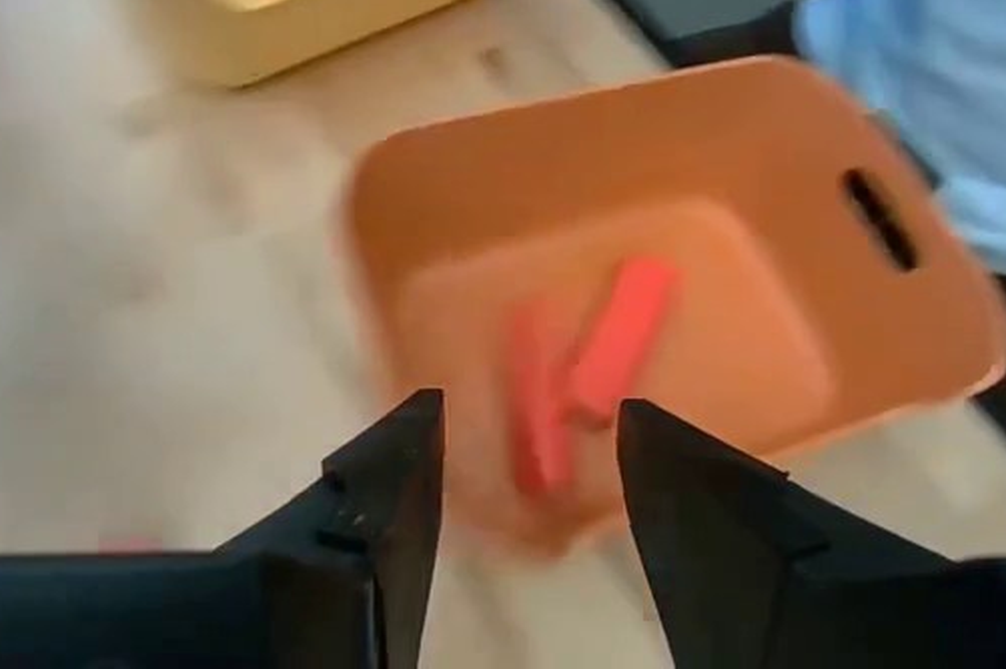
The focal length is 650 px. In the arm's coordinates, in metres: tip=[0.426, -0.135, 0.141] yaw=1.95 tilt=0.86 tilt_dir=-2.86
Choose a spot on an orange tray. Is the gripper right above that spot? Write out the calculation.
Orange tray: pixel (684, 267)
Where the gripper would land: (474, 559)
Offset right in the picture ≈ 0.094 m
Offset up in the picture ≈ 0.127 m
Picture right, in the arm's axes = (cos(yaw), sin(yaw)) = (cos(1.95), sin(1.95)) = (-0.370, 0.929)
Picture up, in the arm's axes = (-sin(yaw), cos(yaw)) = (-0.929, -0.370)
Move = offset right × picture right + offset up × picture up = 0.094 × (-0.370, 0.929) + 0.127 × (-0.929, -0.370) = (-0.153, 0.040) m
Target = tip + move = (0.426, -0.135) + (-0.153, 0.040) = (0.273, -0.095) m
Length of the move = √((-0.153)² + 0.040²) = 0.158 m
Lined up (within 0.02 m)? 0.158 ≥ 0.02, so no
